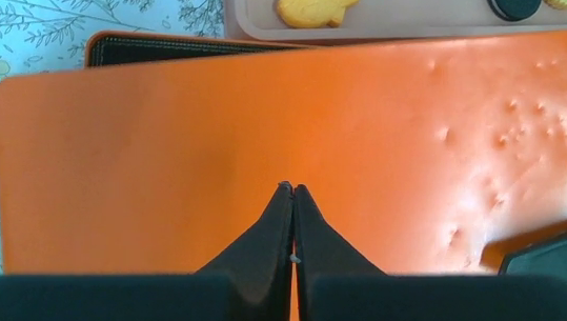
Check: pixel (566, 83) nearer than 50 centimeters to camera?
yes
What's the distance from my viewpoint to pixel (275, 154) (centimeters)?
22.6 centimeters or so.
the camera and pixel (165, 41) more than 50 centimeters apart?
no
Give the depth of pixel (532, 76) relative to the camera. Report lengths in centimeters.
Maybe 22.7 centimeters.
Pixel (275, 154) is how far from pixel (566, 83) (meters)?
Estimated: 0.156 meters.
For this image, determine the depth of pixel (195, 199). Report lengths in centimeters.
Pixel (195, 199) sits about 22.5 centimeters away.
